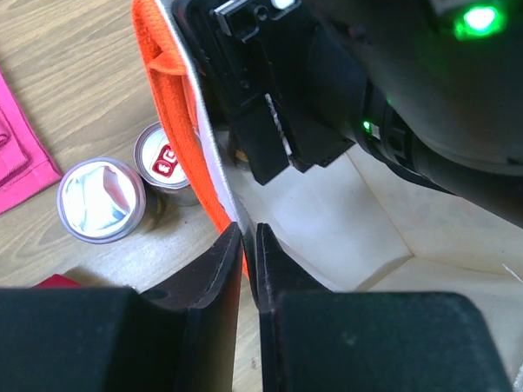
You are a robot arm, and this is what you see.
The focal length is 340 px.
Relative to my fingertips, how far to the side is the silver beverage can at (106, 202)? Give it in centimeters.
left: 9.5 centimetres

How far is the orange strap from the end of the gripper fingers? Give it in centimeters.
7.7 centimetres

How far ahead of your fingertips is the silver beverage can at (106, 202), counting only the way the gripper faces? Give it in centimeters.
5.1 centimetres

